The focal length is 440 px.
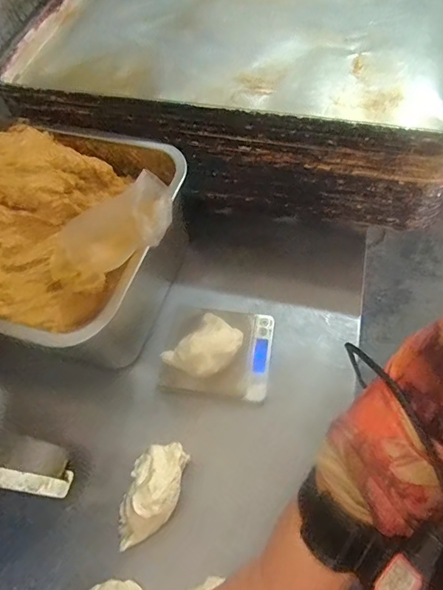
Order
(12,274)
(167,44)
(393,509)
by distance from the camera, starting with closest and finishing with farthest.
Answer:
1. (393,509)
2. (12,274)
3. (167,44)

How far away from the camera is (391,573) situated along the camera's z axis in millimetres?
274

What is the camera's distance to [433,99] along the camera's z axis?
0.481m

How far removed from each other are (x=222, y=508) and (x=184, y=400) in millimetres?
118

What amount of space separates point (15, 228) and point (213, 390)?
28.0 cm

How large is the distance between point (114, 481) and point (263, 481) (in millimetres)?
166

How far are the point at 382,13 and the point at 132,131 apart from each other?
0.383 meters

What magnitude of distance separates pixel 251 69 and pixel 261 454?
1.521 ft

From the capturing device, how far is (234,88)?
0.520 meters

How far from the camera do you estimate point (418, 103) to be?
0.479 m

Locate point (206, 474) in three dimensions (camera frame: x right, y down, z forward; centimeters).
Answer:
(-1.4, 18.9, 49.2)

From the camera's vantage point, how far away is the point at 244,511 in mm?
472

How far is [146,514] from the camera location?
0.435 m

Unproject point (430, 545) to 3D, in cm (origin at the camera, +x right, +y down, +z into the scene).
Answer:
(12.6, 14.9, 26.8)

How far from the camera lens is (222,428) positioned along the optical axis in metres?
0.501

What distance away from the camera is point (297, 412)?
1.620ft

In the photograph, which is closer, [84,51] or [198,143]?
[198,143]

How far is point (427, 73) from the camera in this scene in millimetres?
498

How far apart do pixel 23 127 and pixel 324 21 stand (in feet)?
1.396

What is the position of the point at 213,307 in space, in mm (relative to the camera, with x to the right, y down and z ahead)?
(-9, 15, 564)

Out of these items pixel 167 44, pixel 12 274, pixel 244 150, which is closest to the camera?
pixel 12 274

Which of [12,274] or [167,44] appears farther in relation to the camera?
[167,44]

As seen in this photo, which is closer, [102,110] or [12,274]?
[12,274]
